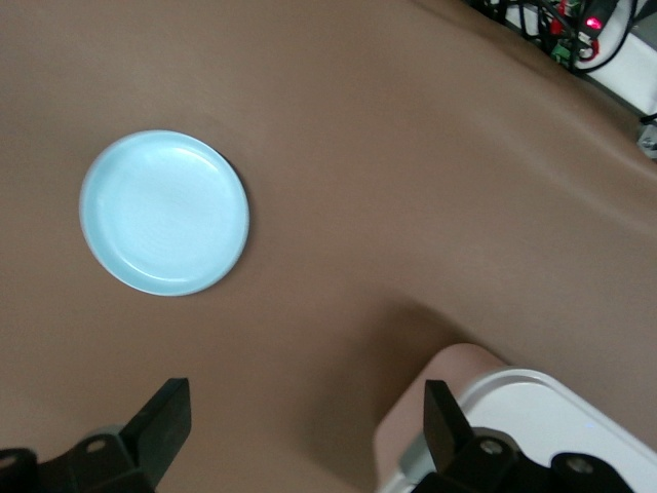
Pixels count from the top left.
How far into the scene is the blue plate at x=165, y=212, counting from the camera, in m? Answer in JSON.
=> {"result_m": 0.458}
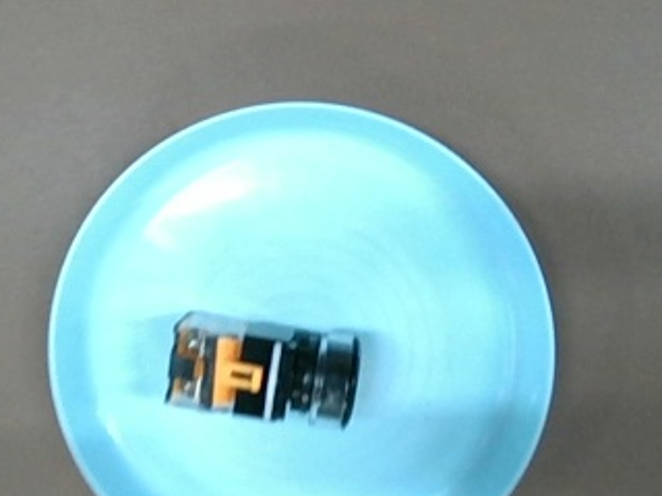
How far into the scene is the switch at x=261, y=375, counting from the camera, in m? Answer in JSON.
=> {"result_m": 0.274}
